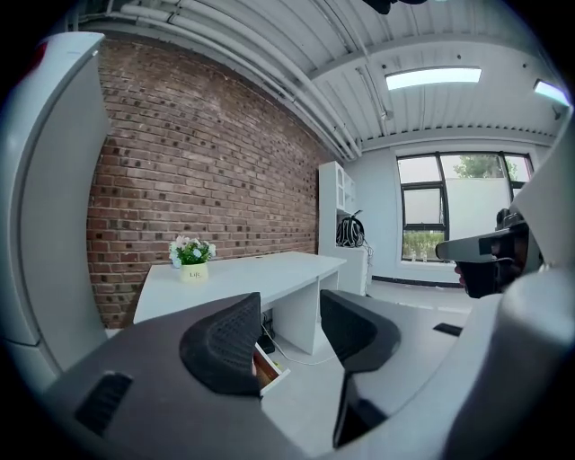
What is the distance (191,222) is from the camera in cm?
74.3

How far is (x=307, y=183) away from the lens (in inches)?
66.79

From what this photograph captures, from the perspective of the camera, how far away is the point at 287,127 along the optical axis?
138.7 centimetres

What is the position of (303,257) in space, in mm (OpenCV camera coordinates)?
(120, 254, 1147)

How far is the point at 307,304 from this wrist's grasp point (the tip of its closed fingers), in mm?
872

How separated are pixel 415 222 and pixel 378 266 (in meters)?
1.181

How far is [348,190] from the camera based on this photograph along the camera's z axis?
206.3 cm

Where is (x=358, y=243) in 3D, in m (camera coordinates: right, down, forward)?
(0.884, 0.205, 1.628)

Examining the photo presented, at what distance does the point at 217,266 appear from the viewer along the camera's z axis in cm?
73.6

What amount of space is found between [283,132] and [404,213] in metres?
2.694

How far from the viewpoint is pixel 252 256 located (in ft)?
3.578

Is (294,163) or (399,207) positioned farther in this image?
(399,207)

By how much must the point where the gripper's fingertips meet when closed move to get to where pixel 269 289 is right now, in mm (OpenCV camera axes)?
(-85, 183, 378)

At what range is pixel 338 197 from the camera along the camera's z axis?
1.665 m

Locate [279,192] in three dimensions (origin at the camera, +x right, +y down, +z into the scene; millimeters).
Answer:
(-93, -352, 1322)

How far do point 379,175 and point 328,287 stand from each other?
2.522 metres

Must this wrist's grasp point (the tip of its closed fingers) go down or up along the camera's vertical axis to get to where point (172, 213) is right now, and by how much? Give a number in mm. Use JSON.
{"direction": "up", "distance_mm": 140}

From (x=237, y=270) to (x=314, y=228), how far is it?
1.336 m

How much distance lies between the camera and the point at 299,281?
1.907ft

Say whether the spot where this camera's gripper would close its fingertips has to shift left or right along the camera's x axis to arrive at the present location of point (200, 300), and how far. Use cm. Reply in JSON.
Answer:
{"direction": "left", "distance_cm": 28.3}

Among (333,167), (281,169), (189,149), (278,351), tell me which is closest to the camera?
(189,149)

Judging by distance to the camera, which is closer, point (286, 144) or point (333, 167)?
point (286, 144)

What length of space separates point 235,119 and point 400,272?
10.782 feet

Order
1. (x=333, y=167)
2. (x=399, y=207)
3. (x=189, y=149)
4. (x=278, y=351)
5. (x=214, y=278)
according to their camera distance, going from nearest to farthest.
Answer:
(x=214, y=278), (x=189, y=149), (x=278, y=351), (x=333, y=167), (x=399, y=207)

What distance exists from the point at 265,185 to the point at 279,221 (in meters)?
0.372

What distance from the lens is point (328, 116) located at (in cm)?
161.8

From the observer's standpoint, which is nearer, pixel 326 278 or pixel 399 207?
pixel 326 278
